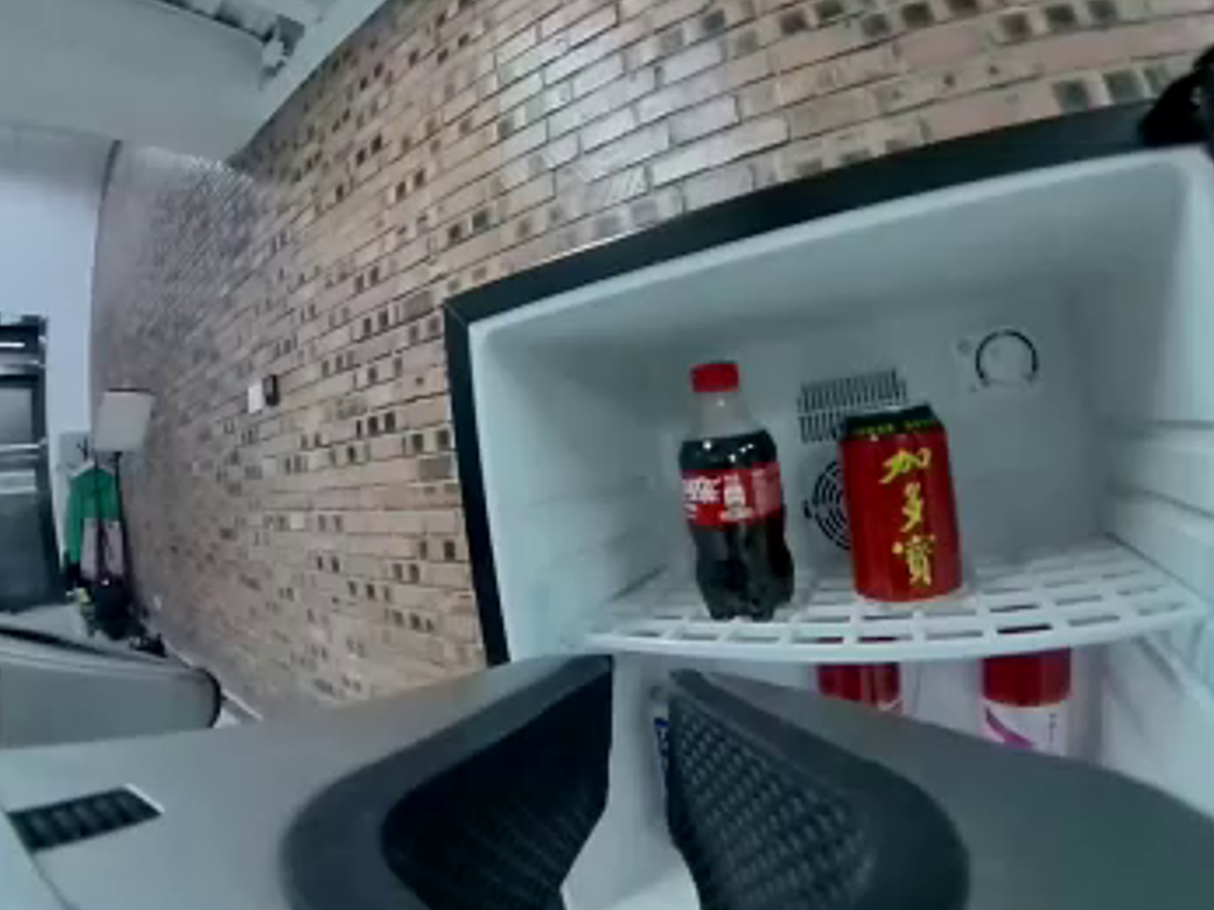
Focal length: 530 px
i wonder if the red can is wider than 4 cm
Yes

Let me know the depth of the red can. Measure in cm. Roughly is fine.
Approx. 27 cm

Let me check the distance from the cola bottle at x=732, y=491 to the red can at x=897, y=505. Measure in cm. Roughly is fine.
Approx. 9 cm

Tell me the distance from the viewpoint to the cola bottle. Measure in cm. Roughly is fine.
Approx. 30 cm

